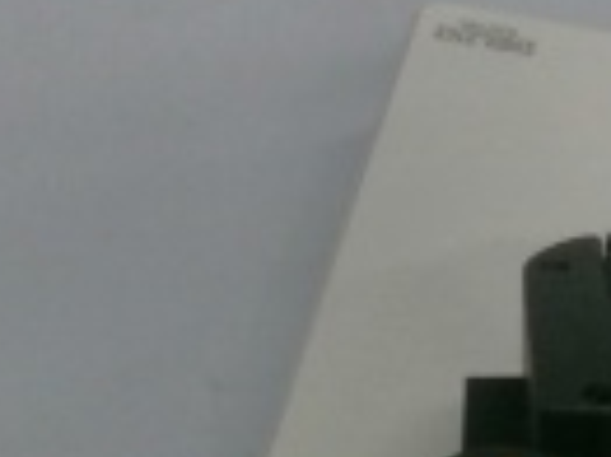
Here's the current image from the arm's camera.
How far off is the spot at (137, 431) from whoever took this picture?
14.4 cm

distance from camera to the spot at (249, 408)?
14.4 cm

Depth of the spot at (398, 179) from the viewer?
13.6 cm

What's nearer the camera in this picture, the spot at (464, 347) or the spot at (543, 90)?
The spot at (464, 347)

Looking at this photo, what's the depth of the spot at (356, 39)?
18.8 cm

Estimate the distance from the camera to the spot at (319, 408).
11.7 cm

